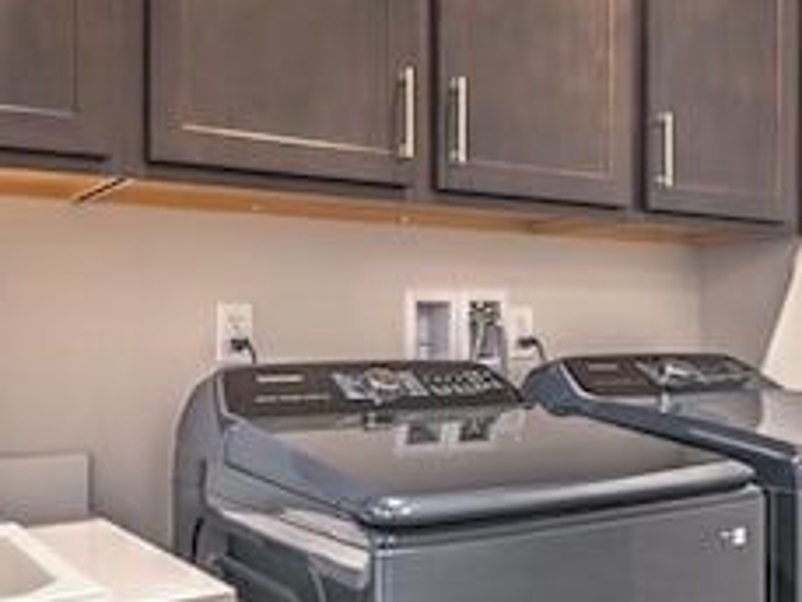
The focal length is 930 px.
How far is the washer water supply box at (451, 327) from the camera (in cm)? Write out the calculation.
Edge pixels: (403, 328), (510, 328)
True size ≈ 25.2 cm
Apparent size = 510 − 403 = 107 px
Depth = focal length × true size ÷ apparent size = 930 × 25.2 ÷ 107 = 219.0 cm
